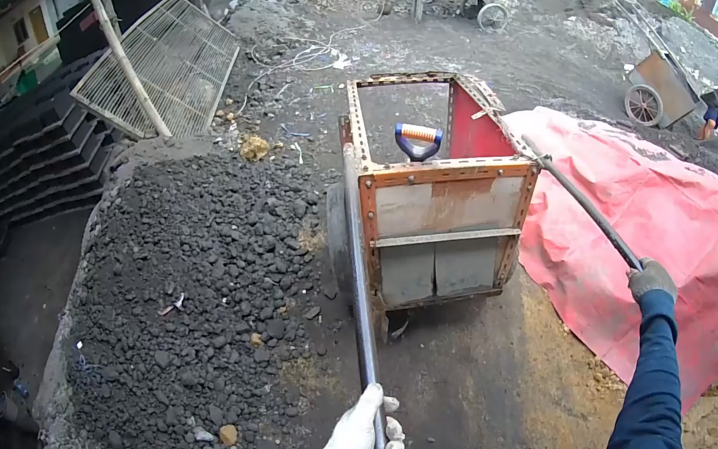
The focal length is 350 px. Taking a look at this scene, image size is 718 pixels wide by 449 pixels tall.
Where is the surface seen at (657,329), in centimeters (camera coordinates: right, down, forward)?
(45.1, 15.4, 36.5)

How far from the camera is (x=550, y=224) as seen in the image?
165.1 centimetres

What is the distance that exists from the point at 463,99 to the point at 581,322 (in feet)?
3.935

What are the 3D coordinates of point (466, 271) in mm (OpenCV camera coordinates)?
(364, 157, 1132)

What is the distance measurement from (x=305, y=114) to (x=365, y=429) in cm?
278.1

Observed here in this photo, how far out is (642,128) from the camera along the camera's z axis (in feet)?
6.004

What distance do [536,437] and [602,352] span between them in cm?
55.4

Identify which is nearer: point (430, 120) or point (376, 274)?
point (376, 274)

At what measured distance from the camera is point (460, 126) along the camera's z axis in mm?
1484

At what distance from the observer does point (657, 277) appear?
417 mm

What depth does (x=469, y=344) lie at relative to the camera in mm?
1446

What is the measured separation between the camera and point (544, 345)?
140.5 centimetres

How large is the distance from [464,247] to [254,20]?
4.199 metres

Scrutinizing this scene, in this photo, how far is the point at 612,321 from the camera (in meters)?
1.295

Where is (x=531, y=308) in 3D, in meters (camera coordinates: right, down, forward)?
(0.861, 0.414, 1.547)

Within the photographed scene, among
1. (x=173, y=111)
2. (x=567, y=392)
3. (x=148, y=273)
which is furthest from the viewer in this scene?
(x=173, y=111)

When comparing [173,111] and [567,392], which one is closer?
[567,392]

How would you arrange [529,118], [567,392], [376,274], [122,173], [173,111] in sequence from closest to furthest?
[376,274]
[567,392]
[122,173]
[529,118]
[173,111]

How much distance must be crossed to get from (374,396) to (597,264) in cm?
151.2

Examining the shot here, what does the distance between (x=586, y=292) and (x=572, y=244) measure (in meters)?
0.264

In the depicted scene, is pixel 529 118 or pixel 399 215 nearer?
pixel 399 215

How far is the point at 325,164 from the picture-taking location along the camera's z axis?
2.398 metres

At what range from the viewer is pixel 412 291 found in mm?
1174
